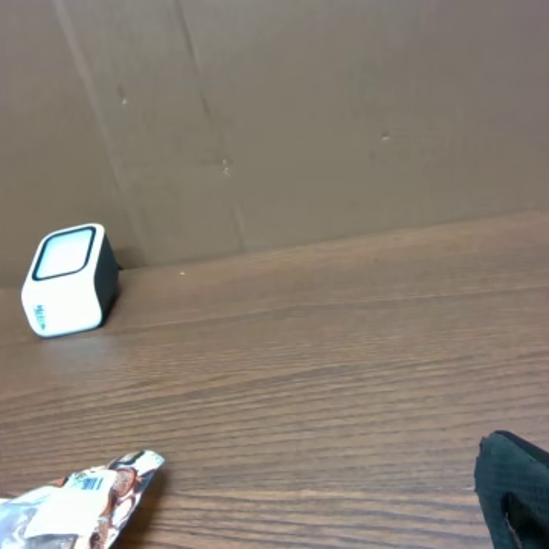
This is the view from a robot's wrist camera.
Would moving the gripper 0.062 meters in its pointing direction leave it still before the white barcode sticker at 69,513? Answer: yes
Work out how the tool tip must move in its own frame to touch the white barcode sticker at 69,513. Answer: Shift 9.9 centimeters left, 16.9 centimeters down and 12.4 centimeters forward.
